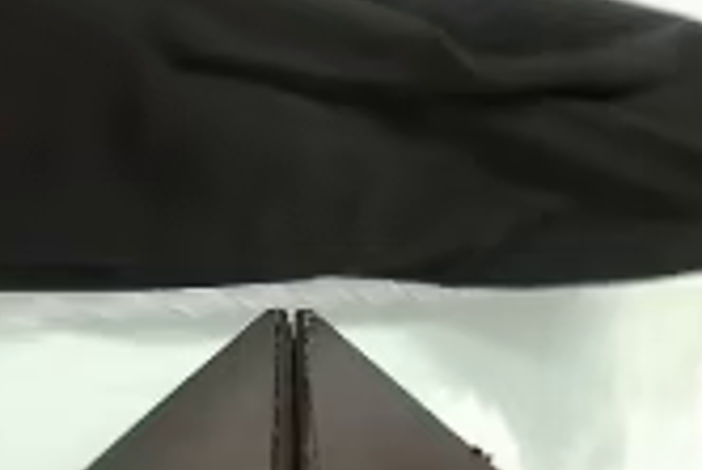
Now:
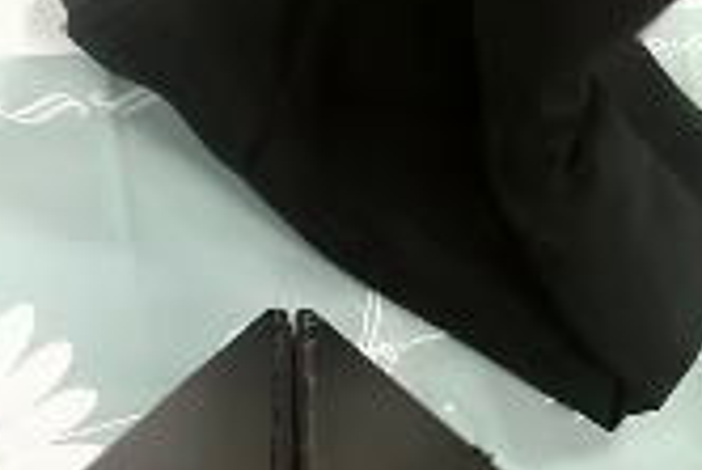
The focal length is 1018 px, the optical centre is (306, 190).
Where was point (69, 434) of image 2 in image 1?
out of view
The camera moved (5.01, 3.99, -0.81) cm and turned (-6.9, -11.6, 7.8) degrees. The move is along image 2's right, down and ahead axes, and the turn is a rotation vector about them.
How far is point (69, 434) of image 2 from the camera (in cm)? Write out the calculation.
Same point in image 1: out of view, so can't triangulate
Estimated depth ≈ 35.4 cm
